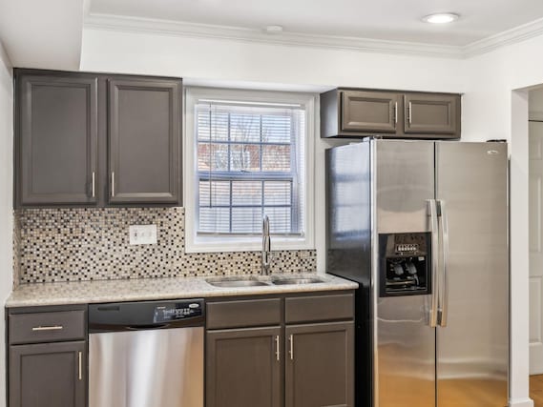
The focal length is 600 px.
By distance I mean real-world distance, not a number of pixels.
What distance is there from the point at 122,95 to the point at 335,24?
1.35 meters

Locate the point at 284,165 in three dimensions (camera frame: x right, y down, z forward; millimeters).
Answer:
(95, -270, 4265)

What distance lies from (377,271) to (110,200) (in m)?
1.64

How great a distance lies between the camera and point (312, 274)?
415 cm

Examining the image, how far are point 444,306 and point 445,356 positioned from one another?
319 millimetres

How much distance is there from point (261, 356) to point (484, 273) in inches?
59.5

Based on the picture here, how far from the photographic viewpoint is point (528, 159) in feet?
13.9

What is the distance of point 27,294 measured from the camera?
334 centimetres

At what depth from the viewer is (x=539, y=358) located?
15.4 feet

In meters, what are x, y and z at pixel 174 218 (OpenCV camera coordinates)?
(-0.64, 0.10, 3.98)

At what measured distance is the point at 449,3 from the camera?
129 inches

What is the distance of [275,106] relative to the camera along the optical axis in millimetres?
4203

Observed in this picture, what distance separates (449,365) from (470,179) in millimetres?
1174

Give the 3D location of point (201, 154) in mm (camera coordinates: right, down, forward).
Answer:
(-470, -329, 4080)

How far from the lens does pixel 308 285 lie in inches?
144

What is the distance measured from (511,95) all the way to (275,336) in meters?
2.17

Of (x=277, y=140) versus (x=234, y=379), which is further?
(x=277, y=140)

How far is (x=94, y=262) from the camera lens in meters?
3.83

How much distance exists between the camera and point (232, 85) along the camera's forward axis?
394 centimetres
